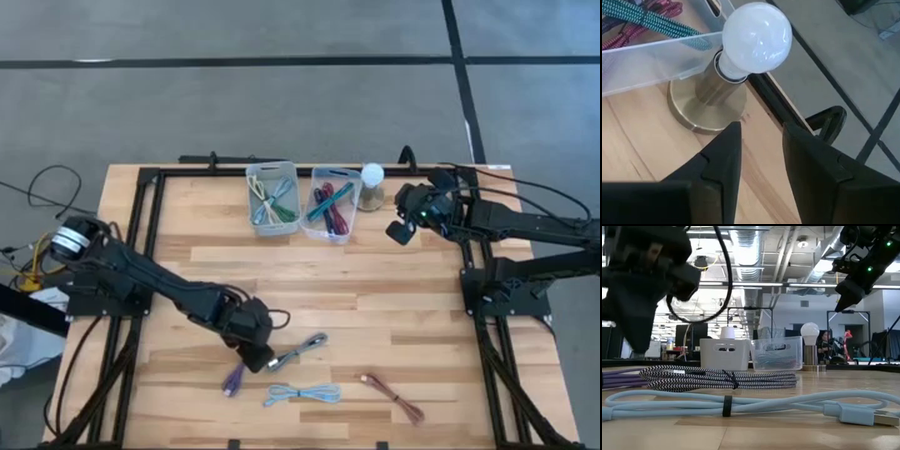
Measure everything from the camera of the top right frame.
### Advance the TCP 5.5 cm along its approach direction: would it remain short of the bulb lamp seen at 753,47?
yes

